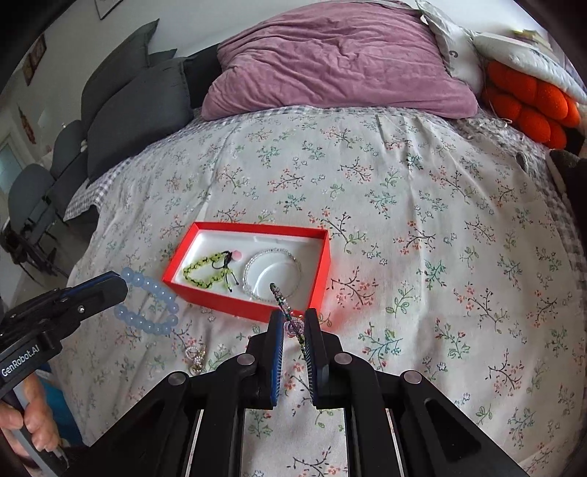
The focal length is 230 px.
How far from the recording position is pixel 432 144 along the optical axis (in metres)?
0.31

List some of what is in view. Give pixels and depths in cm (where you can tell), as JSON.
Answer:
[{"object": "small sparkly trinket", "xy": [196, 358], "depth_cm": 22.7}, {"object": "orange knobbly cushion", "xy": [530, 99]}, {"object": "pale blue bead bracelet", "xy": [150, 305]}, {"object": "thin dark beaded strand", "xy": [284, 305]}, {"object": "bed", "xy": [404, 206], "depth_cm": 28.4}, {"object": "clear beaded bracelet", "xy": [272, 275]}]

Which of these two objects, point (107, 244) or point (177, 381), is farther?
point (107, 244)

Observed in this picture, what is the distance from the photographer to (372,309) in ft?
0.72

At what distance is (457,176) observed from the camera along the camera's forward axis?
27.6 cm

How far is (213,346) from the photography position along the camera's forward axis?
23.1 centimetres

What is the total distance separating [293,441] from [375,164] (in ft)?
1.27

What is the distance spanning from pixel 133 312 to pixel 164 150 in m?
0.47

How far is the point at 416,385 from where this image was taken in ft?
0.20

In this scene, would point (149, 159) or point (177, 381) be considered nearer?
point (177, 381)

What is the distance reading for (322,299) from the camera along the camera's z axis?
0.796 feet

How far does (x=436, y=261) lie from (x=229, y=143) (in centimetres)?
43.1

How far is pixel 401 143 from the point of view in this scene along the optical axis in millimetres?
326

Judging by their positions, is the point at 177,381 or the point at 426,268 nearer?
the point at 177,381

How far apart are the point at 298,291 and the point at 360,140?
29.3 cm

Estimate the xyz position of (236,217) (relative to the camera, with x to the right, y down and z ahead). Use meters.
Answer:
(-0.088, -0.061, 0.333)

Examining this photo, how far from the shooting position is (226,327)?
240mm

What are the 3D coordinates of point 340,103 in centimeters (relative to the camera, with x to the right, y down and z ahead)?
(11.7, -39.6, 47.2)
